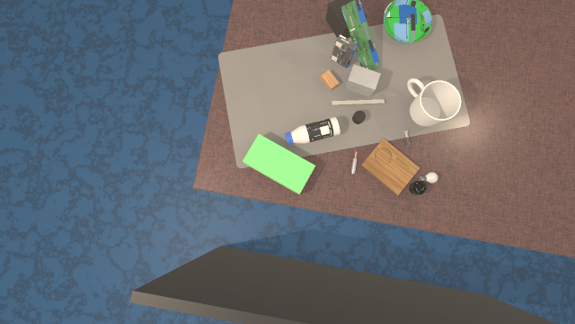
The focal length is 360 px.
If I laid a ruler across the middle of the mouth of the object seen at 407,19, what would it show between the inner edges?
12 cm

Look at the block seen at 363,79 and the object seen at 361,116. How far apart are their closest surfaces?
5 cm

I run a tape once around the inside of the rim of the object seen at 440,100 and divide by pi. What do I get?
8 cm

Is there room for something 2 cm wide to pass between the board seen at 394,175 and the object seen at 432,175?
no

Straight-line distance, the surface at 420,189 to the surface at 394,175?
7 cm

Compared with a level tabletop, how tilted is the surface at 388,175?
0 deg

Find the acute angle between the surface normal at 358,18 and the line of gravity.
34 deg

